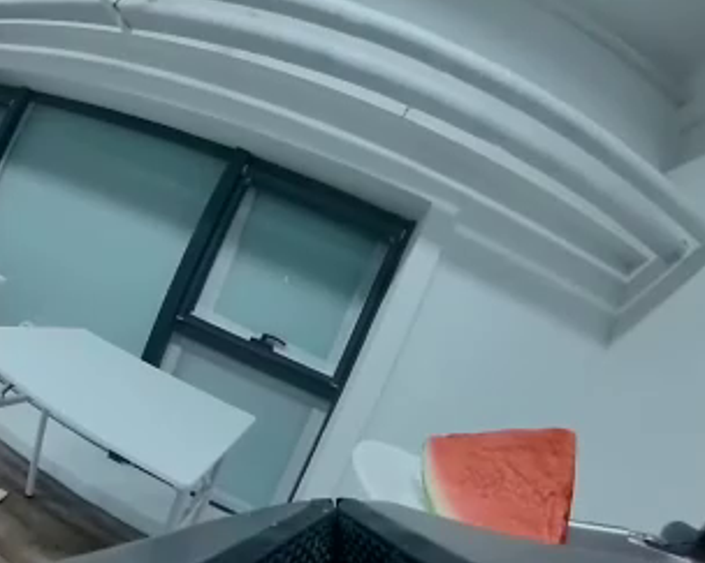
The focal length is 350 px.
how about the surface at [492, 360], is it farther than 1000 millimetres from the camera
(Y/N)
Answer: Y
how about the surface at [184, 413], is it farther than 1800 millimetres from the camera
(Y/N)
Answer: N
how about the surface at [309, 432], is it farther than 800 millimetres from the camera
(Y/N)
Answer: Y
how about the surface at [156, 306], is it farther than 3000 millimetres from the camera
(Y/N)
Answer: N
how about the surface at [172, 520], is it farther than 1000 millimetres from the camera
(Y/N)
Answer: N
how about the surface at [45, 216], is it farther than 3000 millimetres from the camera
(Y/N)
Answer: N
